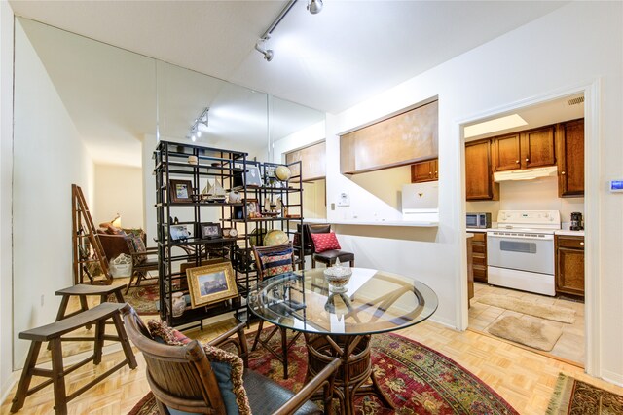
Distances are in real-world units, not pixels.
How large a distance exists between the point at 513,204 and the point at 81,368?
5.95m

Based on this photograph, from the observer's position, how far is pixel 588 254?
5.95ft

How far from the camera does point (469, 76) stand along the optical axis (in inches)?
96.4

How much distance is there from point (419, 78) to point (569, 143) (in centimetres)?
256

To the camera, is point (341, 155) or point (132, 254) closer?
point (132, 254)

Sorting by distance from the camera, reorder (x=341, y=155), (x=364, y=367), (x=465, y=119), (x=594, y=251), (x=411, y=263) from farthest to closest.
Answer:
(x=341, y=155) → (x=411, y=263) → (x=465, y=119) → (x=594, y=251) → (x=364, y=367)

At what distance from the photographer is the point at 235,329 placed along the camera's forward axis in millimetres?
1294

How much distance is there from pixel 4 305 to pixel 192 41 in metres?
2.53

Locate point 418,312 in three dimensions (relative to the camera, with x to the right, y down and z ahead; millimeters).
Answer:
(630, 618, 1434)

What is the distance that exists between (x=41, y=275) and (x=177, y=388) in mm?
2514

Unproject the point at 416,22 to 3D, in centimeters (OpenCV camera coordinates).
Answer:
(88, -155, 204)

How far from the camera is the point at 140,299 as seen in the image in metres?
3.24

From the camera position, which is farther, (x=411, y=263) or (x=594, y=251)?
(x=411, y=263)

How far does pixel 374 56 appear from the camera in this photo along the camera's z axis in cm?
246

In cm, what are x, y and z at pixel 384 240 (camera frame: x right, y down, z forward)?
(100, 44, 329)

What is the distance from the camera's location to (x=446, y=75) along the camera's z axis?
8.57ft

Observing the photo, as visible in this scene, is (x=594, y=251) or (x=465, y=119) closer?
(x=594, y=251)

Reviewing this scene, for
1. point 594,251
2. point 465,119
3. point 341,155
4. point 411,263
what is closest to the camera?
point 594,251

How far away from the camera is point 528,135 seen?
380 cm

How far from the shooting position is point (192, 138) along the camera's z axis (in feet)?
9.84

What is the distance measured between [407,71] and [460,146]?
41.3 inches

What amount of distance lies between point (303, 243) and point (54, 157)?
113 inches

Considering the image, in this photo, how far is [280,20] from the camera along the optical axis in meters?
1.99
